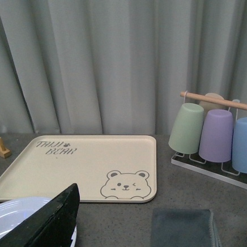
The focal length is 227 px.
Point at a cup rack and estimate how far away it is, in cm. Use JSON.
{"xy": [217, 174], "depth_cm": 55.4}
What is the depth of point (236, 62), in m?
0.67
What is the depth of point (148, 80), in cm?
66.8
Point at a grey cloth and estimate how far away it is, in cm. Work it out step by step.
Location: (186, 238)
Opposite edges: (150, 239), (219, 239)
Size in pixels = 219 - 150 = 69 px
Physical size: about 12.2 cm
Depth = focal length * physical size / size in pixels = 227 * 12.2 / 69 = 40.1 cm
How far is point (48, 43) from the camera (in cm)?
62.0
